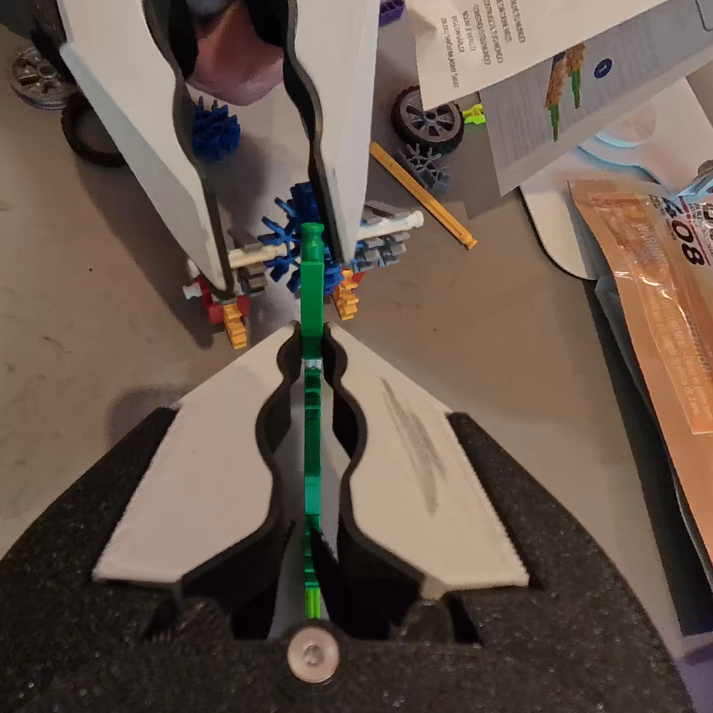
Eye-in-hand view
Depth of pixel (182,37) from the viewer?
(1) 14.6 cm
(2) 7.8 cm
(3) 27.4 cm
1
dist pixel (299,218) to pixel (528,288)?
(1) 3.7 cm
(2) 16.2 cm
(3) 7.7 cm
2
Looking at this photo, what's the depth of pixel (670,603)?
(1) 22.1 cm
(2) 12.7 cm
1
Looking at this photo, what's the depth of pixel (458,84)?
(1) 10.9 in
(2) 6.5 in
2
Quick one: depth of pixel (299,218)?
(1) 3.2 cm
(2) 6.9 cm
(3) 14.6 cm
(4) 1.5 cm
3
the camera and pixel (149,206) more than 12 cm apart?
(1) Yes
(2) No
1
